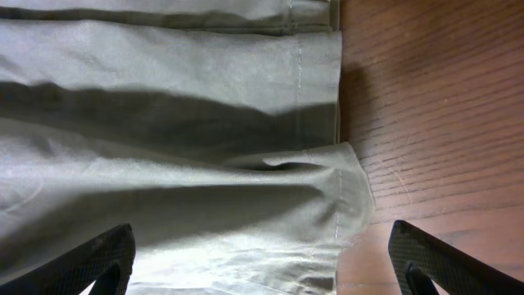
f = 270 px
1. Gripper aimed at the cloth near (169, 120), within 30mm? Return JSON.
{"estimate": false}
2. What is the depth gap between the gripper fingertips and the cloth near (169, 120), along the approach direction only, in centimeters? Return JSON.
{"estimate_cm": 7.4}
